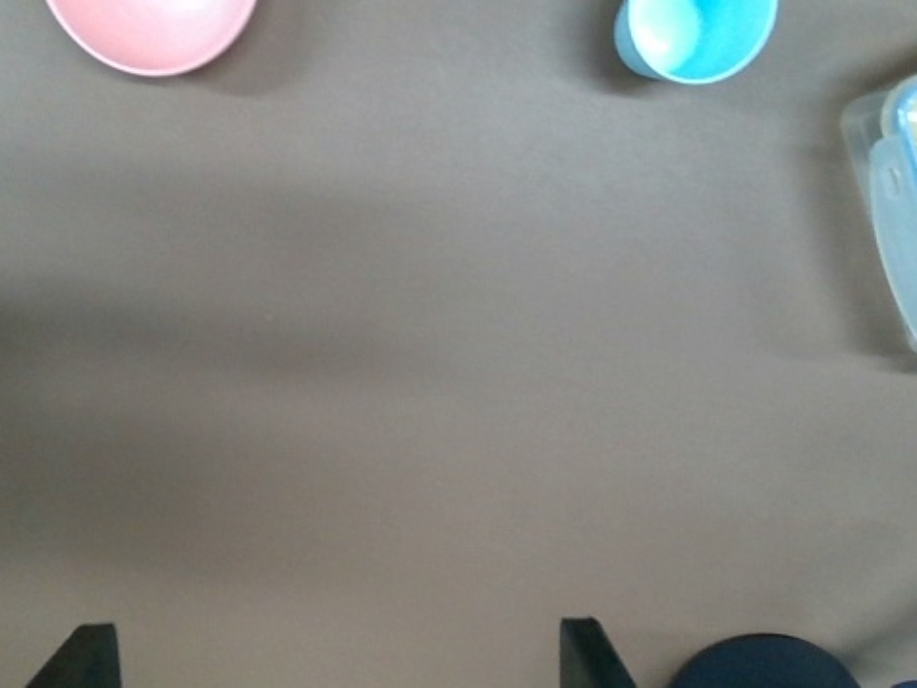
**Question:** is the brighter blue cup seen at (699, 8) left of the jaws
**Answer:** No

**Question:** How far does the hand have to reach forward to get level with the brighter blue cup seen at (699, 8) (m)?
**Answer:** 0.317 m

